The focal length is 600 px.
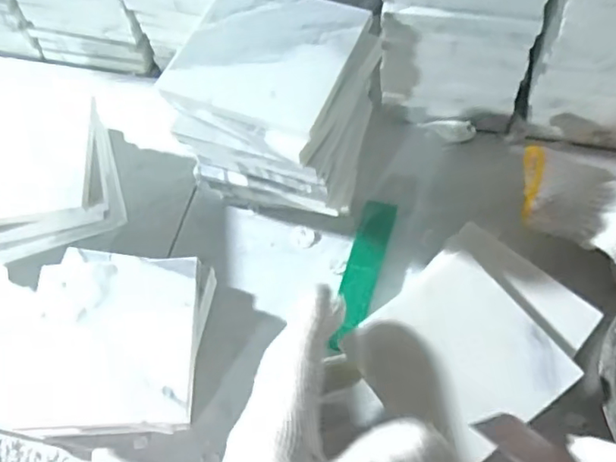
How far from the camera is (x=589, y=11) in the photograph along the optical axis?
0.341m

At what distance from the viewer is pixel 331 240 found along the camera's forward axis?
44.3 centimetres

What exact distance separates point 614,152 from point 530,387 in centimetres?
23.0

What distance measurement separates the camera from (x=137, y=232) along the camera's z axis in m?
0.458

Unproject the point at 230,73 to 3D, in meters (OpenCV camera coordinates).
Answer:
(-0.045, -0.092, 0.351)

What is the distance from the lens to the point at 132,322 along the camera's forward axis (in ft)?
1.187

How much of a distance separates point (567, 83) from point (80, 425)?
393mm

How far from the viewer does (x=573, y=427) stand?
374 millimetres

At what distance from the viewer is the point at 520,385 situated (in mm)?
339

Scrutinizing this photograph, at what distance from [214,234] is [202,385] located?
0.371 ft

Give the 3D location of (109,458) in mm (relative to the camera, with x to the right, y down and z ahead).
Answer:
(-128, 147, 394)

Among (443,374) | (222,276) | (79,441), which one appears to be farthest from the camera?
(222,276)

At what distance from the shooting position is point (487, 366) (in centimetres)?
34.5

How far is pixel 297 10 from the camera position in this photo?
1.205ft

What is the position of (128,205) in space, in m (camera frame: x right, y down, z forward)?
(-0.139, -0.019, 0.468)

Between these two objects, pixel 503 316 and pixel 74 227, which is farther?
pixel 74 227

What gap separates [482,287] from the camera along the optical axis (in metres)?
0.368

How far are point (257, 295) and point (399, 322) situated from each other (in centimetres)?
11.5

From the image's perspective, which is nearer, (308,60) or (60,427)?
(308,60)

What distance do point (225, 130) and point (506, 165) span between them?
0.741 feet

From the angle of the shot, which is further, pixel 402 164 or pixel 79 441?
pixel 402 164

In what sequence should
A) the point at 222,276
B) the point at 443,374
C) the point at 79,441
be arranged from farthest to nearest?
the point at 222,276 > the point at 79,441 > the point at 443,374

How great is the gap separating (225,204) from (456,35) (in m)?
0.206
